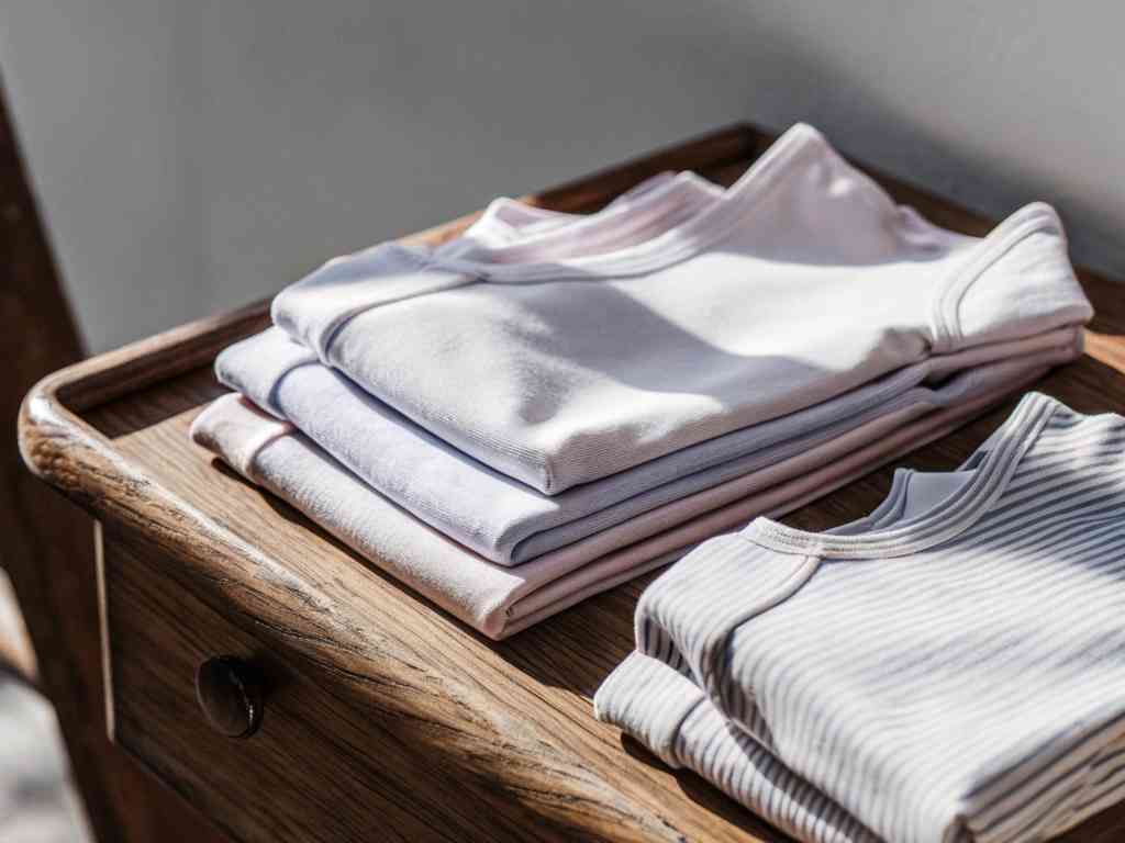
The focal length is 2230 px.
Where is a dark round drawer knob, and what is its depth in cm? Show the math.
Pixel: (230, 696)
Opposite edges: (215, 656), (246, 737)
Span in the image = √((246 - 215)² + (737 - 656)²) = 87 px
Actual span ≈ 2.8 cm
Distance = focal length · actual span / span in the image = 2230 · 2.8 / 87 = 71.8 cm
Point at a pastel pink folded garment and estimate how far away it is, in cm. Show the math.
Pixel: (556, 569)
Opposite edges: (204, 448), (1042, 373)
Span in the image = √((1042 - 204)² + (448 - 373)²) = 841 px
Actual span ≈ 26.5 cm
Distance = focal length · actual span / span in the image = 2230 · 26.5 / 841 = 70.3 cm
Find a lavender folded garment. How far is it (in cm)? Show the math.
Pixel: (614, 497)
Opposite edges: (223, 382), (1073, 356)
Span in the image = √((1073 - 223)² + (382 - 356)²) = 850 px
Actual span ≈ 27.0 cm
Distance = focal length · actual span / span in the image = 2230 · 27.0 / 850 = 70.8 cm
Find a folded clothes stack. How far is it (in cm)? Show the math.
Pixel: (631, 374)
Opposite edges: (220, 456), (1070, 280)
Span in the image = √((1070 - 220)² + (456 - 280)²) = 868 px
Actual span ≈ 28.6 cm
Distance = focal length · actual span / span in the image = 2230 · 28.6 / 868 = 73.5 cm
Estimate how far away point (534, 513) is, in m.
0.668
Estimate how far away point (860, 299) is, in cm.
77.6
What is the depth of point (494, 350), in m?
0.718
